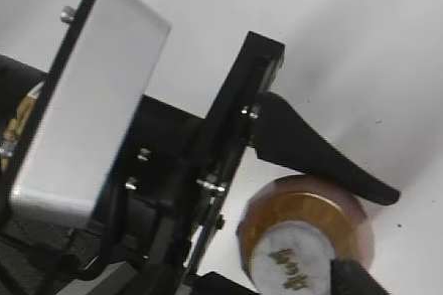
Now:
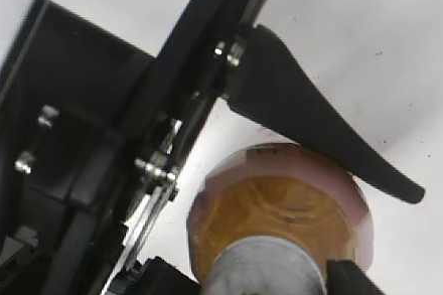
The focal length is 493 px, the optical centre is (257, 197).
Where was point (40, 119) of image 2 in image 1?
[139, 156]
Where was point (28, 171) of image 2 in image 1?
[133, 188]
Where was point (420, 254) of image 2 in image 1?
[436, 285]
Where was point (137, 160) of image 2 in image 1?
[197, 180]
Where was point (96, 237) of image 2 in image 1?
[172, 236]
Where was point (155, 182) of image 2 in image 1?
[210, 193]
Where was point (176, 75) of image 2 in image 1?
[221, 127]
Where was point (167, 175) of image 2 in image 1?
[218, 188]
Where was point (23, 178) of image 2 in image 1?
[128, 196]
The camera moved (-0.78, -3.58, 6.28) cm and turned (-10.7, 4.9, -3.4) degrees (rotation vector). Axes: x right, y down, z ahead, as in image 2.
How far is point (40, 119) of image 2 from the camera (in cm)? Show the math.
In image 1: (139, 156)
Lens distortion: small
Corrected for the turn = (139, 156) rotated by (10.7, -4.9, 3.4) degrees = (94, 50)
Disparity in y = 50 - 119 = -69 px
Pixels from centre = 50 - 197 = -147 px
Depth = (focal length * move down - pixels from centre * move ahead) / disparity = (493 * (-3.58) - (-147) * 6.28) / (-69) = (-1764.94 - (-923.16)) / (-69) = -841.78 / (-69) = 12.2 cm
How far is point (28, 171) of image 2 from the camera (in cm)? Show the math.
In image 1: (133, 188)
Lens distortion: small
Corrected for the turn = (133, 188) rotated by (10.7, -4.9, 3.4) degrees = (87, 84)
Disparity in y = 84 - 171 = -87 px
Pixels from centre = 84 - 197 = -113 px
Depth = (focal length * move down - pixels from centre * move ahead) / disparity = (493 * (-3.58) - (-113) * 6.28) / (-87) = (-1764.94 - (-709.64)) / (-87) = -1055.3 / (-87) = 12.1 cm
